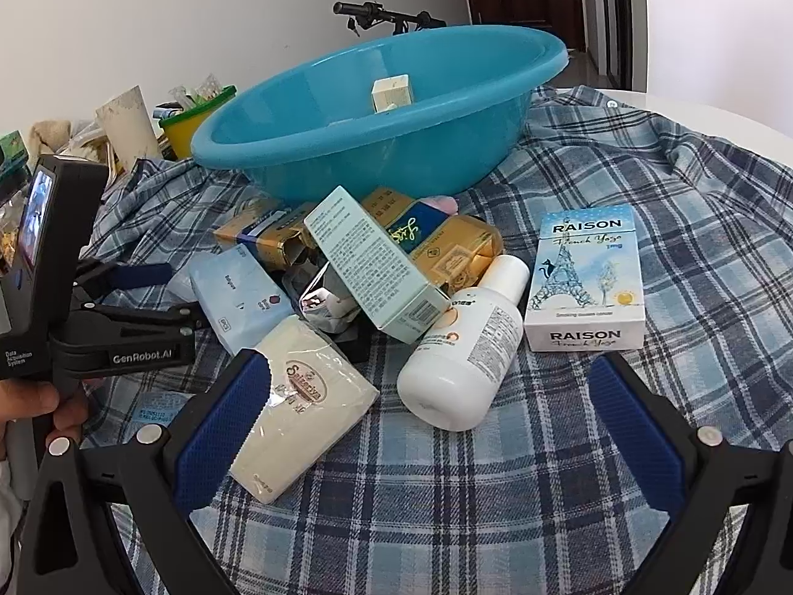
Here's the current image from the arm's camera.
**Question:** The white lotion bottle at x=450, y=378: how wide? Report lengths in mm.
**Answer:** I'd say 36 mm.

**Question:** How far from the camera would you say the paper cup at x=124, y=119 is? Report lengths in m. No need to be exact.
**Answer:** The paper cup at x=124, y=119 sits about 0.41 m away.

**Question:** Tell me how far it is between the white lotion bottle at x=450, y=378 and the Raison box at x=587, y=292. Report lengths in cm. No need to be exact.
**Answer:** Roughly 8 cm.

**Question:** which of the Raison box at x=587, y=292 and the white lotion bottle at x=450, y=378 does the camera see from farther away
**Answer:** My answer is the Raison box.

